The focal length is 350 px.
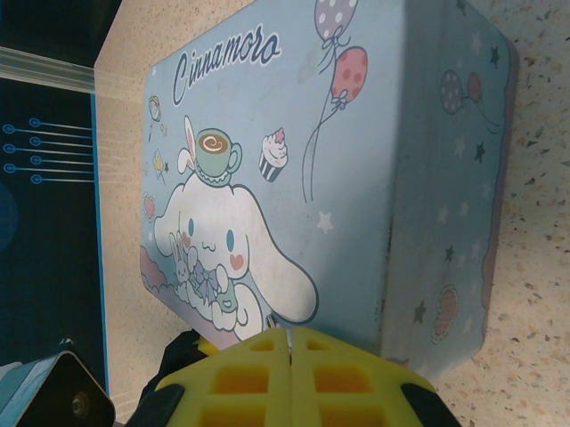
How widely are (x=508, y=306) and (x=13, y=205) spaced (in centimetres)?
75.7

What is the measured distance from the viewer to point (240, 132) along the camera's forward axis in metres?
0.12

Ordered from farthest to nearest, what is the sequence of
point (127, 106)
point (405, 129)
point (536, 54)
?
point (127, 106) → point (536, 54) → point (405, 129)

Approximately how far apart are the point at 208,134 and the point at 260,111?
35 millimetres

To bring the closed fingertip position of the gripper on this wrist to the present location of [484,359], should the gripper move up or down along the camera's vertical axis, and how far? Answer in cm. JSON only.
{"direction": "down", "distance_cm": 2.0}

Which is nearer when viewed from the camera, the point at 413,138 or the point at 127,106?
the point at 413,138

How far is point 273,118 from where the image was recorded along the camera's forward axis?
0.344 feet

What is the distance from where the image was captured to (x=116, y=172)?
542mm

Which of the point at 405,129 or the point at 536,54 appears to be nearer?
the point at 405,129

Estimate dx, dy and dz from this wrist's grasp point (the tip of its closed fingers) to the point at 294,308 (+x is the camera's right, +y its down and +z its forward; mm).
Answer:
(1, -8, 8)

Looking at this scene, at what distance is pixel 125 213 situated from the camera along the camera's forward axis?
0.51m

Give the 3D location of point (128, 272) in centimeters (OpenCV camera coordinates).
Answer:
(-22.5, 8.0, 49.7)

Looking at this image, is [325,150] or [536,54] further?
[536,54]

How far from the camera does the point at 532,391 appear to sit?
12.0 cm

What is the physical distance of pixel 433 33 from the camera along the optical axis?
8.0 cm

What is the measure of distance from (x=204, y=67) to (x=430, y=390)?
0.431 ft

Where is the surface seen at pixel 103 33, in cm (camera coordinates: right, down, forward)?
(-32.1, -32.4, 60.7)

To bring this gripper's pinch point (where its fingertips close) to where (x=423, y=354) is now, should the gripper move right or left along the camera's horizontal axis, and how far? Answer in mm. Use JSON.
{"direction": "right", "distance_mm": 37}

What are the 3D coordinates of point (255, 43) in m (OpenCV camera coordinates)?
(-0.010, -0.056, 0.111)

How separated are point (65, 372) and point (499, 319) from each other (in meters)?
0.17

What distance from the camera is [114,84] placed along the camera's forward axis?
0.55 metres

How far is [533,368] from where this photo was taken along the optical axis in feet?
0.39

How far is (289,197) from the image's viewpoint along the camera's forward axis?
3.96 inches

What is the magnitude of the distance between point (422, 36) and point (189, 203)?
111mm

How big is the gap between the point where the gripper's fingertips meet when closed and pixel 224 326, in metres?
0.05

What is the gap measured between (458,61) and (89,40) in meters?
0.72

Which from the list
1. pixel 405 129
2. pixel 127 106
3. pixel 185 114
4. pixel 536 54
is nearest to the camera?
pixel 405 129
